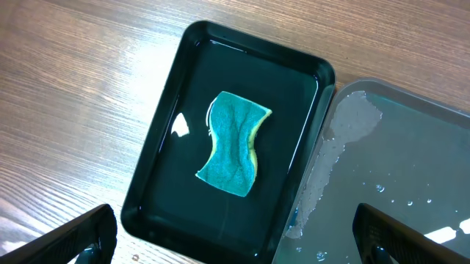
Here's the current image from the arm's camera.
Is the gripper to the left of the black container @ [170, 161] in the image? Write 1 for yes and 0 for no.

0

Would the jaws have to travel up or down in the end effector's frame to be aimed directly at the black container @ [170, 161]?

down

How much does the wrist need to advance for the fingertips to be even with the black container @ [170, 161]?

~0.195 m

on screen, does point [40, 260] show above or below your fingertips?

below

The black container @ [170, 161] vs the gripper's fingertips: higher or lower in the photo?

higher

